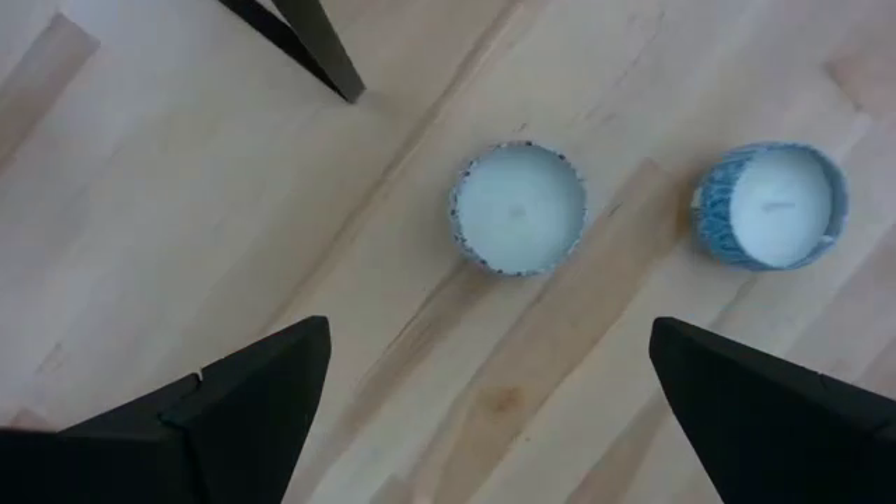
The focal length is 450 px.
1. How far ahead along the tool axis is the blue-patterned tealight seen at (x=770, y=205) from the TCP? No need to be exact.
4 inches
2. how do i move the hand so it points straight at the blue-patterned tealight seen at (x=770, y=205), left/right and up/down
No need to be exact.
Right 5 inches and up 0 inches
